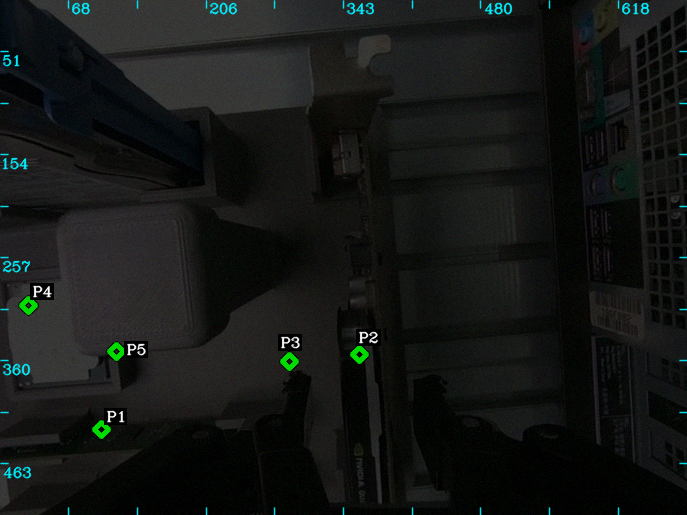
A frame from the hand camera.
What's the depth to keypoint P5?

Approximately 8.0 cm.

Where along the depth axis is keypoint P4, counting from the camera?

Approximately 20.3 cm.

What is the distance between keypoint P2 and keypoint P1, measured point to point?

Approximately 15.7 cm.

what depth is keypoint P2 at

Approximately 14.5 cm.

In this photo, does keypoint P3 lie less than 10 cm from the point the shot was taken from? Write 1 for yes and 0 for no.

0

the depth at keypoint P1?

Approximately 21.5 cm.

